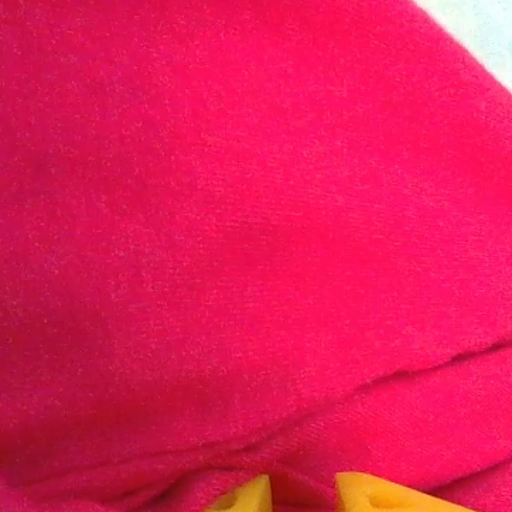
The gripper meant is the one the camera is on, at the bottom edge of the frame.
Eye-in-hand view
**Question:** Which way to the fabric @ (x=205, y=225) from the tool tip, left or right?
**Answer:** Left.

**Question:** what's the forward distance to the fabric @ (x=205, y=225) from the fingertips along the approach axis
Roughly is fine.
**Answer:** 1 cm.

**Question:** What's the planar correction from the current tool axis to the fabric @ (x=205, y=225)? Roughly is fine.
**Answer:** 1 cm left, then 5 cm up.

